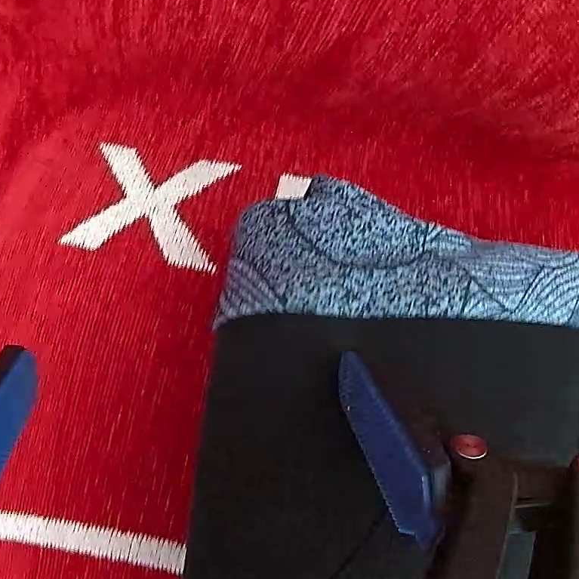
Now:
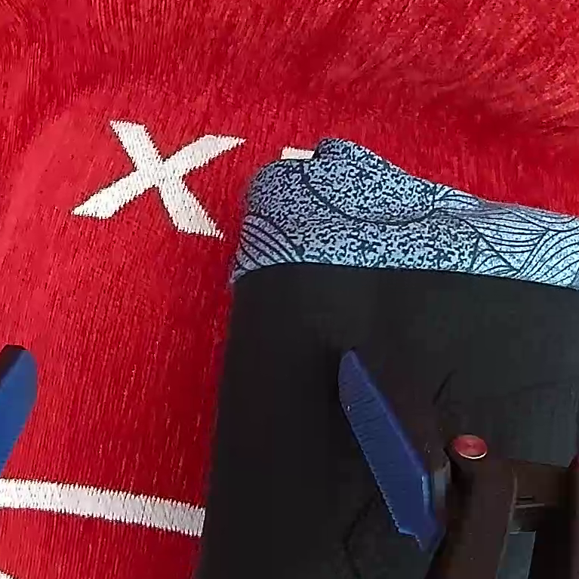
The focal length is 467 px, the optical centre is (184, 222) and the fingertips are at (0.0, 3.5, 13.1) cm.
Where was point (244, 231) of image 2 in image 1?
[229, 274]
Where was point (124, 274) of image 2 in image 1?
[112, 307]
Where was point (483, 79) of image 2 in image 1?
[493, 108]
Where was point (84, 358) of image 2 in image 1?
[69, 394]
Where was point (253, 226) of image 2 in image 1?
[237, 271]
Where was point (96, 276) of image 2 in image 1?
[83, 308]
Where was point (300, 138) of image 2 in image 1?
[299, 164]
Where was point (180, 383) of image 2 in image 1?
[168, 422]
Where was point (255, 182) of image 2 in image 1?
[241, 222]
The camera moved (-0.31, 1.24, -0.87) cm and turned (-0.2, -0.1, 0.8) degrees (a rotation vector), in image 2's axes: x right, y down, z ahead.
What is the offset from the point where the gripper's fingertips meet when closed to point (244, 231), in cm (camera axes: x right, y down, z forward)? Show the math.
In image 1: (229, 274)
Lens distortion: small
Without the rotation = (229, 274) rotated by (0.2, 0.1, -0.8) degrees = (231, 272)
Disparity in y = 272 - 231 = 41 px
Pixels from centre = 272 - 222 = 50 px
Depth = (focal length × move down - pixels from centre × move ahead) / disparity = (467 × 1.24 - 50 × (-0.87)) / 41 = (579.08 - (-43.5)) / 41 = 622.58 / 41 = 15.2 cm
Right of the camera = (x - centre x) × depth / focal length = (244 - 184) × 15.2 / 467 = 2.0 cm
Down from the camera = (y - centre y) × depth / focal length = (231 - 222) × 15.2 / 467 = 0.3 cm
From the fingertips = (right, down, depth) - fingertips = (2.0, 0.3, 15.2) - (0.0, 3.5, 13.1) = (2.0, -3.2, 2.1) cm
Between the fingers? no
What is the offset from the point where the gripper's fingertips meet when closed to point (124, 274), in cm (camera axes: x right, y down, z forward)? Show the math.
In image 1: (112, 307)
Lens distortion: small
Without the rotation = (112, 307) rotated by (0.2, 0.1, -0.8) degrees = (114, 306)
Disparity in y = 306 - 274 = 32 px
Pixels from centre = 306 - 222 = 84 px
Depth = (focal length × move down - pixels from centre × move ahead) / disparity = (467 × 1.24 - 84 × (-0.87)) / 32 = (579.08 - (-73.08)) / 32 = 652.16 / 32 = 20.4 cm
Right of the camera = (x - centre x) × depth / focal length = (124 - 184) × 20.4 / 467 = -2.6 cm
Down from the camera = (y - centre y) × depth / focal length = (274 - 222) × 20.4 / 467 = 2.3 cm
From the fingertips = (right, down, depth) - fingertips = (-2.6, 2.3, 20.4) - (0.0, 3.5, 13.1) = (-2.6, -1.2, 7.3) cm
Between the fingers? no
